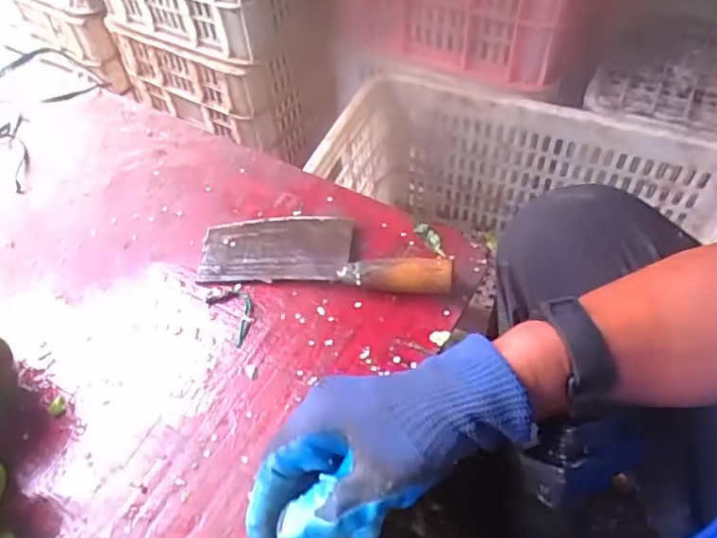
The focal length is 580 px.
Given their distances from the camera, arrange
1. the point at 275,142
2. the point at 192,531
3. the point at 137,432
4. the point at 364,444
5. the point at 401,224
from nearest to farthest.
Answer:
the point at 364,444 < the point at 192,531 < the point at 137,432 < the point at 401,224 < the point at 275,142

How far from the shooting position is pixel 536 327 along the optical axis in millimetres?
338

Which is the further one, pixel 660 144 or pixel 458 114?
pixel 458 114

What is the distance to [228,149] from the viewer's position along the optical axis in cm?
64.1

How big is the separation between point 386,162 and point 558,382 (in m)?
0.67

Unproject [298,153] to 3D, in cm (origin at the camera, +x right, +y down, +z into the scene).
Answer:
(-11.2, -21.4, 105.5)

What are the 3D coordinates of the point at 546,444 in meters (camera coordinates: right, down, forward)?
(0.109, 0.102, 0.343)

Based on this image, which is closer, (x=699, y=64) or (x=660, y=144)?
(x=660, y=144)

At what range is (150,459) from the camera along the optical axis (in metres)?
0.45

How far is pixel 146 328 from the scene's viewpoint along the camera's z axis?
519 millimetres

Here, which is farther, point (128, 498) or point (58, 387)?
point (58, 387)

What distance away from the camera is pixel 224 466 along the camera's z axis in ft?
1.47

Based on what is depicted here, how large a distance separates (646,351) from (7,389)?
1.537 feet

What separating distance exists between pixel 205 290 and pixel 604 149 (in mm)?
554

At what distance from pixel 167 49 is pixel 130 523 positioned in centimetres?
72.3

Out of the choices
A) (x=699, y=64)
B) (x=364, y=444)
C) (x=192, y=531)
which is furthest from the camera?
(x=699, y=64)

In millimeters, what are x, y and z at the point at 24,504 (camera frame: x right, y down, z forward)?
(-259, 182, 434)

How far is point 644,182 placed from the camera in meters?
0.79

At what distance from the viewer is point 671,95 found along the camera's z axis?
78.3cm

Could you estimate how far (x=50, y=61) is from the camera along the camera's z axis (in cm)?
76.8

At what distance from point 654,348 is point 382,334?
23.0 centimetres

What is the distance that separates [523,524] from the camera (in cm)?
71.4

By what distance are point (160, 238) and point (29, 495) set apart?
10.23 inches
